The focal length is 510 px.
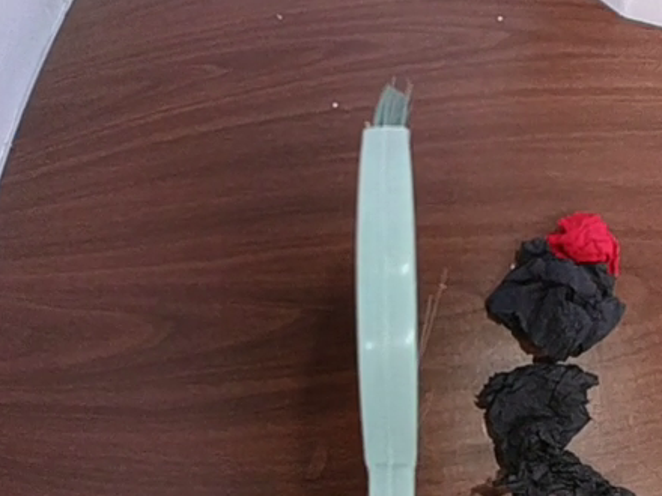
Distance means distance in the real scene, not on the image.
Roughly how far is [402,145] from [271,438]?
0.18 meters

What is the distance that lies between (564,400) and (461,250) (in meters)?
0.10

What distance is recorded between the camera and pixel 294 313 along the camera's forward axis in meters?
0.26

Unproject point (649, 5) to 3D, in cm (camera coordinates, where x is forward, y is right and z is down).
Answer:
(30.1, 23.5, -18.9)

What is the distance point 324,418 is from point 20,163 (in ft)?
1.02

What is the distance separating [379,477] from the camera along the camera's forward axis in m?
0.08

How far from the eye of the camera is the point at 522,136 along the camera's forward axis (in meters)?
0.29

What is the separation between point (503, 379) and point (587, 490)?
0.07m

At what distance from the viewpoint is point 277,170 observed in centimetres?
30.3

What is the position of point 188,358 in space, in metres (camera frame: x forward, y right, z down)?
(0.262, -0.077, 0.059)

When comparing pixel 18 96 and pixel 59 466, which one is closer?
pixel 59 466

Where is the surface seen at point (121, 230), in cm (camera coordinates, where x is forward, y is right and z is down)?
(30.5, -13.4, -1.2)

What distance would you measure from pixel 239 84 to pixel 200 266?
0.14 meters

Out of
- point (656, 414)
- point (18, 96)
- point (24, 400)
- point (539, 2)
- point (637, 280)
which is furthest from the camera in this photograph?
point (18, 96)

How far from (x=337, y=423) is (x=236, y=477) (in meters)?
0.06

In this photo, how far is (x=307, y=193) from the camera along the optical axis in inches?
11.53

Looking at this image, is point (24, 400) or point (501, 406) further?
point (24, 400)

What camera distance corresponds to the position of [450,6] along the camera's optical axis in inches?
13.65

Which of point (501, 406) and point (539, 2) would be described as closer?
point (501, 406)

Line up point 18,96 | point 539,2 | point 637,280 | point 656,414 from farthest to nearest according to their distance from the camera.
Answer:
point 18,96
point 539,2
point 637,280
point 656,414

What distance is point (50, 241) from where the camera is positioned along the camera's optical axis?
0.31 meters

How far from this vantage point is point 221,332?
0.27m

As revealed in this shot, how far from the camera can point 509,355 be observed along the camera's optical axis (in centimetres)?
23.4
